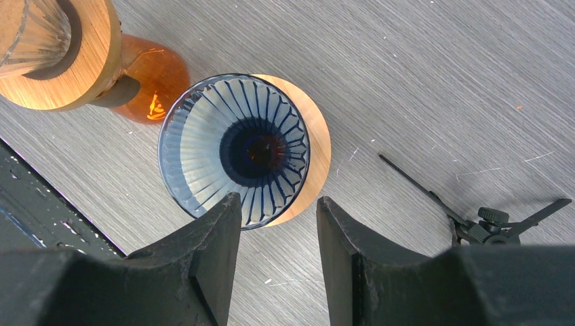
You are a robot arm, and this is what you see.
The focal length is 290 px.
Question: Tell the distance of the fingers tips to the black tripod stand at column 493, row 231.
Answer: 20.5 cm.

Question: Along the viewing direction, how far away is the filter?
Answer: 23.7 cm.

Question: Is the filter located on the left relative to the gripper in this image?
Answer: Yes.

